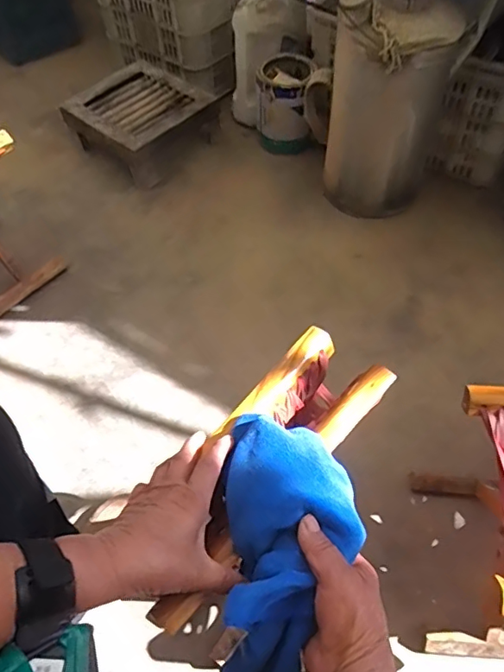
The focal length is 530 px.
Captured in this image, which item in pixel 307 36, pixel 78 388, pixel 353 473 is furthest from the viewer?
pixel 307 36

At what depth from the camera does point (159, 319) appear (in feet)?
3.491

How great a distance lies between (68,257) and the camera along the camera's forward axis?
44.45 inches

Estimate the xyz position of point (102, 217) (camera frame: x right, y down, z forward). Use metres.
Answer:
(-0.340, -0.264, 1.268)

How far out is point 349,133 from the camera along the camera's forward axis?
1067 millimetres

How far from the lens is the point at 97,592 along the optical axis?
0.348 meters

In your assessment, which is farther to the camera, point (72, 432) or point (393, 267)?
point (393, 267)

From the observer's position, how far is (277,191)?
1.262 meters

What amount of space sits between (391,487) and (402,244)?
0.609 m

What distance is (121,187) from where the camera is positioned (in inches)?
51.52

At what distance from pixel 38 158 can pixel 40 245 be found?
29.4 centimetres

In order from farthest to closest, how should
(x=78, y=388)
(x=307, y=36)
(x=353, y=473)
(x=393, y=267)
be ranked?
(x=307, y=36) > (x=393, y=267) > (x=78, y=388) > (x=353, y=473)

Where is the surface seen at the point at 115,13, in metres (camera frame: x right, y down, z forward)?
(-0.338, -0.792, 1.446)

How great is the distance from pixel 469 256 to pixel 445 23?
44.5 cm

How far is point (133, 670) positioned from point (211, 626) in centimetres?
11.7

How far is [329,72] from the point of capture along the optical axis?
3.715 feet

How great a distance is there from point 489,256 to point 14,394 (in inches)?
39.75

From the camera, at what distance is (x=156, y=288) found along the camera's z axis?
3.627 feet

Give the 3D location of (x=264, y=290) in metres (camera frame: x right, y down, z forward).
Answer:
(0.026, -0.086, 1.069)

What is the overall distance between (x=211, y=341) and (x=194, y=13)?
803 millimetres

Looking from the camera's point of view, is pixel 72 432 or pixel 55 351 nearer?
pixel 72 432

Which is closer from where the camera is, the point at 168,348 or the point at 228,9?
the point at 168,348

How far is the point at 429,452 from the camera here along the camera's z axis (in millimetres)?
859
